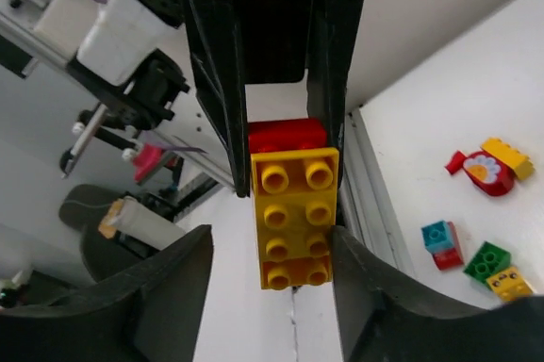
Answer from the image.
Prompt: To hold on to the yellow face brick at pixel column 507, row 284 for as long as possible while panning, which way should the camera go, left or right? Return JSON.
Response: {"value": "right"}

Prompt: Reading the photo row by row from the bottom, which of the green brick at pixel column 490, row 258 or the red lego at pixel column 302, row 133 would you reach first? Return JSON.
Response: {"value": "the green brick"}

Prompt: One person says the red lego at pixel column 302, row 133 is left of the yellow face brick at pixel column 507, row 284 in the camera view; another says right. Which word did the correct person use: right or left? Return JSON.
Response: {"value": "left"}

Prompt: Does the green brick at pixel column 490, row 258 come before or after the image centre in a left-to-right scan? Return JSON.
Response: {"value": "after"}

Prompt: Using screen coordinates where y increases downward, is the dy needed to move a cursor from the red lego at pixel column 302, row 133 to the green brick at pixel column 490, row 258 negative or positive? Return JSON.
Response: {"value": "positive"}

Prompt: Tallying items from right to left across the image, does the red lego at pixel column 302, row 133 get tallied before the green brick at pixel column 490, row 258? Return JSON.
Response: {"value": "no"}

